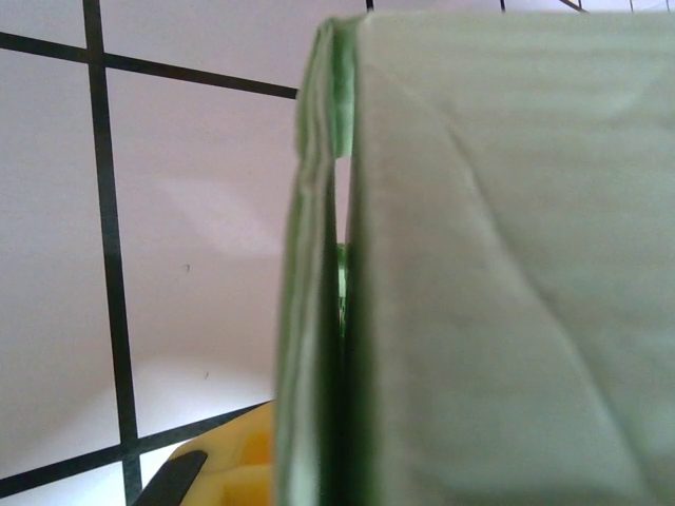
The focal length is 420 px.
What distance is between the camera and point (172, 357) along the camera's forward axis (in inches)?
4.36

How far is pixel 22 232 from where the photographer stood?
95mm

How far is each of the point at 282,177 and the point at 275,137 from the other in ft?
0.044

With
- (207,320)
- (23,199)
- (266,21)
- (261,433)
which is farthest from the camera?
(266,21)

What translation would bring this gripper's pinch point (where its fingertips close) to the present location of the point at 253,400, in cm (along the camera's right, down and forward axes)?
(-2.5, 0.8, 2.8)

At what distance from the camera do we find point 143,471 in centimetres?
10.4

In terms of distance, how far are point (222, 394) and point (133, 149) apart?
2.81 inches

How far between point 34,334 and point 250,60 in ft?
0.325

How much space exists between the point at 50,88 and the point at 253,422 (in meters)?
0.094

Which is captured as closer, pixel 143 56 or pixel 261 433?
pixel 261 433

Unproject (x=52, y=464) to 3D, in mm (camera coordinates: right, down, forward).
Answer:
(-64, 47, 93)

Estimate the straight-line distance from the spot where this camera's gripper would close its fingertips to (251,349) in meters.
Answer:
0.040

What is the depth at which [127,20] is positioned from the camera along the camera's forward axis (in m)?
0.113

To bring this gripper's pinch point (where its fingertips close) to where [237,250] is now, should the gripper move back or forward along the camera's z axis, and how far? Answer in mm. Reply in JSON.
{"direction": "forward", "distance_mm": 31}

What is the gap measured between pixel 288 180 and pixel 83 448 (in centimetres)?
9.2

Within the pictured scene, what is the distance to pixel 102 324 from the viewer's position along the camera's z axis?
0.102 meters

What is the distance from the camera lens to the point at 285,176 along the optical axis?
13.6cm

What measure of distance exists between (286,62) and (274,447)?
12.1 cm

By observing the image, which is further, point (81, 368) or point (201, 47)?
point (201, 47)

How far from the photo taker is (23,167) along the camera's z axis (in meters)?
0.096

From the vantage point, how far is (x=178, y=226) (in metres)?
0.115

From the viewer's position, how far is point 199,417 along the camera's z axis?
0.113 metres

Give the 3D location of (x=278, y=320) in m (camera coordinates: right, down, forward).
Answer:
(-0.018, 0.020, 0.130)

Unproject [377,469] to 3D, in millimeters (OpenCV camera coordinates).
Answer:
(6, 31, 60)

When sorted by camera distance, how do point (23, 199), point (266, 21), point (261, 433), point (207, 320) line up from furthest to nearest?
point (266, 21)
point (207, 320)
point (23, 199)
point (261, 433)

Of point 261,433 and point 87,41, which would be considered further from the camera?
point 87,41
